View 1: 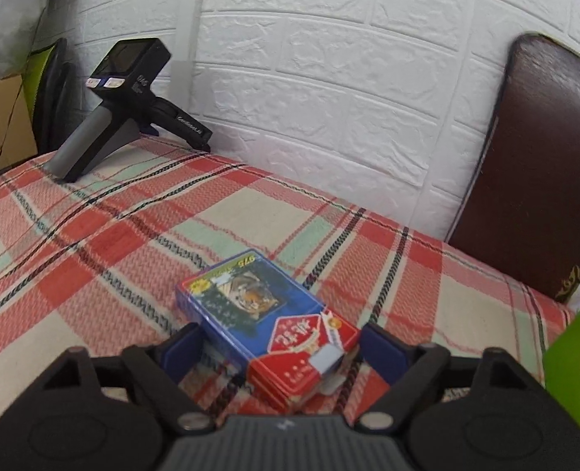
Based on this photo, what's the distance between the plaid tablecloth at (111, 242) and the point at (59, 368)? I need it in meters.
Roughly 0.105 m
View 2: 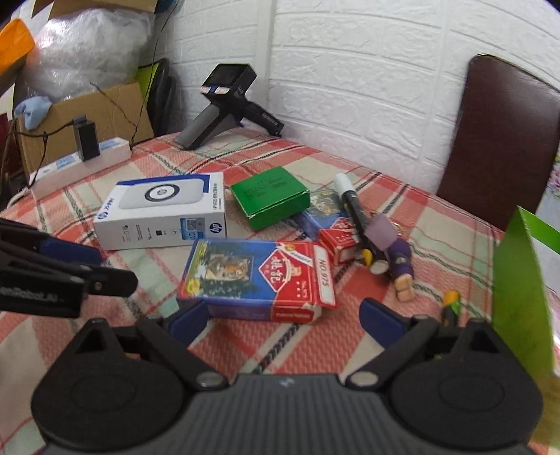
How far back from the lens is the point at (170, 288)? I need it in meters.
Roughly 0.205 m
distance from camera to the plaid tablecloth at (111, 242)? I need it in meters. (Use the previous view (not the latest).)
Roughly 0.154 m
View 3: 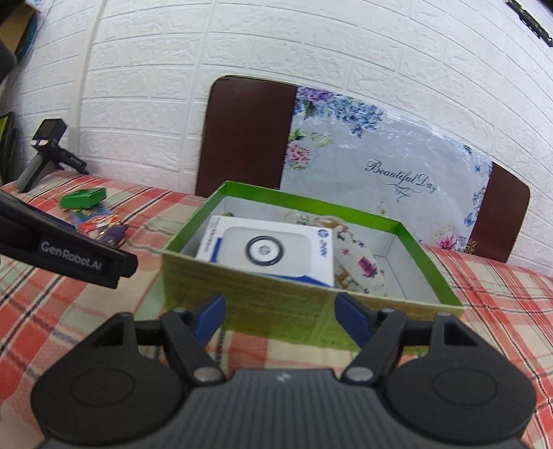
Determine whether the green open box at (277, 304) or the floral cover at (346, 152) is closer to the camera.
The green open box
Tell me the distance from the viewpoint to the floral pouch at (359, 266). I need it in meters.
Roughly 0.249 m
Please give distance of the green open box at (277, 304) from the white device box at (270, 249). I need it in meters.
Roughly 0.046 m
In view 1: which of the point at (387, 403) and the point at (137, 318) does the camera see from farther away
The point at (137, 318)
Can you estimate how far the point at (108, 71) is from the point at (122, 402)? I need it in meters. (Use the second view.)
Roughly 0.923 m
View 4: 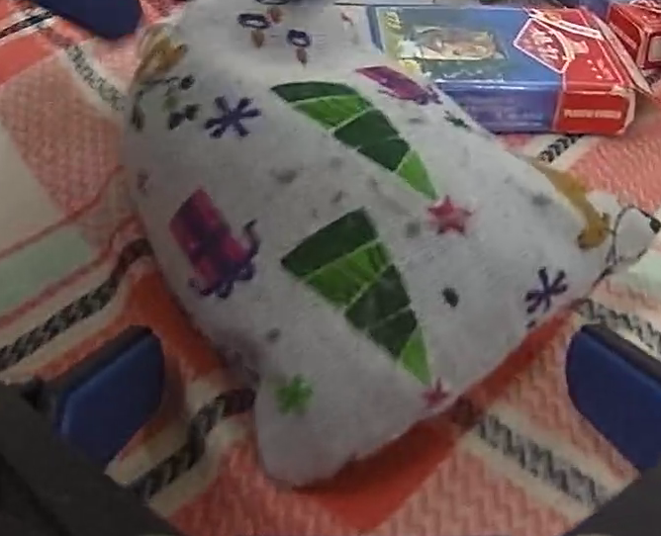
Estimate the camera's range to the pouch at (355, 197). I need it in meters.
Roughly 0.164 m
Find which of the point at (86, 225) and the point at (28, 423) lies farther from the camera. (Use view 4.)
The point at (86, 225)
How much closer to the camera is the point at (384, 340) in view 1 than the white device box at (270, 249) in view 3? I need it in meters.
0.108 m
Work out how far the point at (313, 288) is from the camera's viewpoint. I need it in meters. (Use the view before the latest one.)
Roughly 0.180 m
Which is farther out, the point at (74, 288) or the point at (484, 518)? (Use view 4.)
The point at (74, 288)
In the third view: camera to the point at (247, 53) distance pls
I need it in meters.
Roughly 0.385 m
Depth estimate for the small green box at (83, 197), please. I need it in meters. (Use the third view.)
Roughly 0.283 m
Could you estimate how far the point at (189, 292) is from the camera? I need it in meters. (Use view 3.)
Roughly 0.189 m
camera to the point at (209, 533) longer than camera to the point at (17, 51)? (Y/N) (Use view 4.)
N
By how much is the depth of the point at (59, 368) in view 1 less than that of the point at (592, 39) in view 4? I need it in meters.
0.254 m
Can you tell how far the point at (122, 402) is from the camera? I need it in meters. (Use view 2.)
Roughly 0.041 m
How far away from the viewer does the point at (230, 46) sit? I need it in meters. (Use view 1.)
Roughly 0.302 m
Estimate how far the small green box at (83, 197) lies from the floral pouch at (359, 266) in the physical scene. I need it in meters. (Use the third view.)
Roughly 0.377 m
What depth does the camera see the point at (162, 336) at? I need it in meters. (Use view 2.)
Roughly 0.073 m
